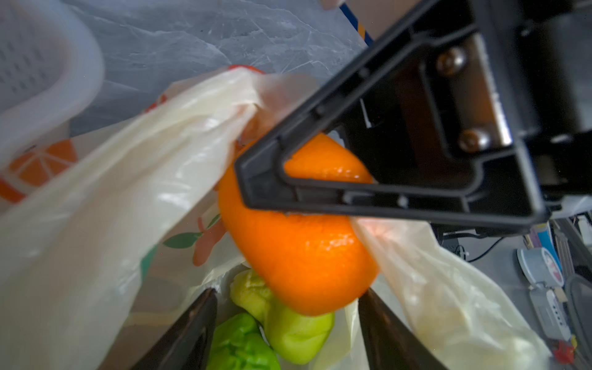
Which side of the white basket @ (56, 98) do I nudge, left or right, so it ends up closer to the middle of the image?
left
If a portrait-mode effect kept the foreground crisp and blurred the background, which of the orange @ (311, 260) or the green fruit @ (297, 334) would end up sharper?
the orange
Is the sign of range_to(the orange @ (311, 260)) minus range_to(the green fruit @ (297, 334)) negative or positive?
negative
